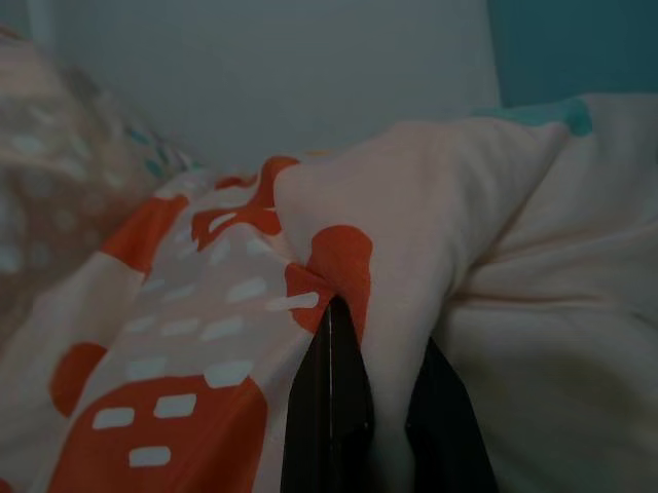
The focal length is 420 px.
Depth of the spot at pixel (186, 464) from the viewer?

around 9.4 cm

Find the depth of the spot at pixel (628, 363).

around 9.6 cm

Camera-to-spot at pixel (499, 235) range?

around 11.6 cm

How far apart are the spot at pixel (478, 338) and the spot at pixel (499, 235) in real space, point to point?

around 3.1 cm

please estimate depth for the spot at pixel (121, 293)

around 20.3 cm

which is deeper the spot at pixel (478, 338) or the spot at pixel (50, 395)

the spot at pixel (50, 395)

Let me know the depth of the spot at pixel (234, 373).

around 10.6 cm

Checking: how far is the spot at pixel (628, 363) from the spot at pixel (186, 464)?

around 10.4 cm

